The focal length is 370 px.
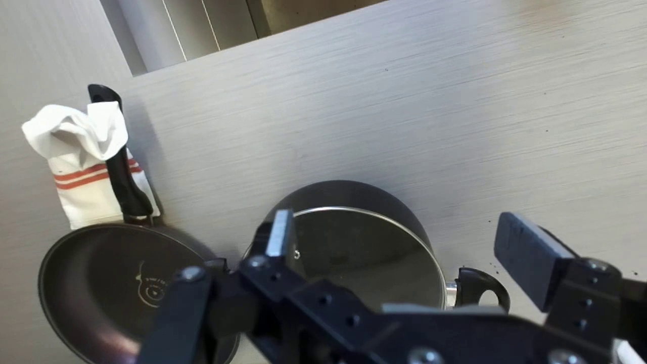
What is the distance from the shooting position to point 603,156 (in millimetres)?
457

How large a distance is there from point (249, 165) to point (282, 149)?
2.05 inches

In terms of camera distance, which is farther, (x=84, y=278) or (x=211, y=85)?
(x=84, y=278)

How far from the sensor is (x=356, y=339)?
0.079 m

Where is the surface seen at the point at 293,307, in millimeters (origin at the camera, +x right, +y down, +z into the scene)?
(-8, 30, 92)

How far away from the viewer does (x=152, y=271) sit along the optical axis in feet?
1.899

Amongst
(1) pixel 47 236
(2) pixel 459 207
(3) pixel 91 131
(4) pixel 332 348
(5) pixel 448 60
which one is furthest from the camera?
(1) pixel 47 236

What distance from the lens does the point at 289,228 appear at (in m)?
0.142

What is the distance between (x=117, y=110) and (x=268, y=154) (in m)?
0.181

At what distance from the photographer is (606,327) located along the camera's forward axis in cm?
8.4

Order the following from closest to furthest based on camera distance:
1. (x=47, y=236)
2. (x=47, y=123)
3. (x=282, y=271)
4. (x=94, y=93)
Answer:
(x=282, y=271), (x=47, y=123), (x=94, y=93), (x=47, y=236)

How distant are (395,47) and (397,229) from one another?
21.0 centimetres

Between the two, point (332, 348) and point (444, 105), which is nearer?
point (332, 348)

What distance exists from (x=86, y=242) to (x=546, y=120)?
639 mm

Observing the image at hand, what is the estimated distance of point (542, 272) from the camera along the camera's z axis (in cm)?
12.9

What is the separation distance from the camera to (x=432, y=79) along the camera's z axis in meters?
0.440

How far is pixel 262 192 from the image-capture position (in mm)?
517

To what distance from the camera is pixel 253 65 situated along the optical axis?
45.2cm

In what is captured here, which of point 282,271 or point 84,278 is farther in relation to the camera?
point 84,278

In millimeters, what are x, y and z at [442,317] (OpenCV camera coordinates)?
(30, 34, 95)

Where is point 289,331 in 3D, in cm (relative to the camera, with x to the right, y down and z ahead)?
(-0.9, 3.9, 9.7)

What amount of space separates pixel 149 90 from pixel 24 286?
43.4cm

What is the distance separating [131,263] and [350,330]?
23.14 inches
